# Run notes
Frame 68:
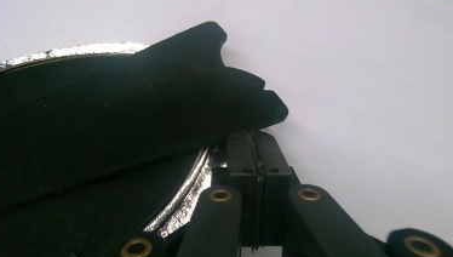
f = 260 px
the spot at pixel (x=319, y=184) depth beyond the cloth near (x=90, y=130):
27mm
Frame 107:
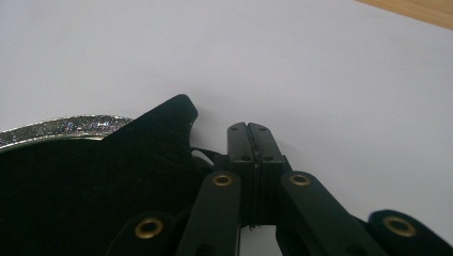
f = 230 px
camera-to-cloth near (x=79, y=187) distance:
91mm
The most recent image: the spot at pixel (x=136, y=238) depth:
51mm
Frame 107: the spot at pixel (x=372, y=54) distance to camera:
167mm
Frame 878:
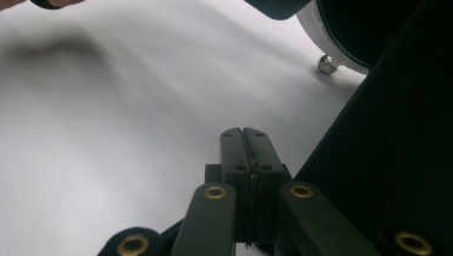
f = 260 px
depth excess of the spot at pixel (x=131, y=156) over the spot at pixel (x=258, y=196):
49mm
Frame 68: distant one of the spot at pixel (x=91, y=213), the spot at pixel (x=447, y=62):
the spot at pixel (x=447, y=62)
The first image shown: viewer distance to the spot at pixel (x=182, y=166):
88mm
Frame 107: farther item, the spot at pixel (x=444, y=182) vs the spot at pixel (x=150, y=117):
the spot at pixel (x=444, y=182)
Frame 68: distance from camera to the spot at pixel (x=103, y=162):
84mm
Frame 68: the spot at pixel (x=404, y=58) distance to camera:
171mm
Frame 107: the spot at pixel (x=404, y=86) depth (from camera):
155mm
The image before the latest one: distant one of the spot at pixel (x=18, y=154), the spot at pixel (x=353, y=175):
the spot at pixel (x=353, y=175)
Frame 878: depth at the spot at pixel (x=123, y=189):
115mm
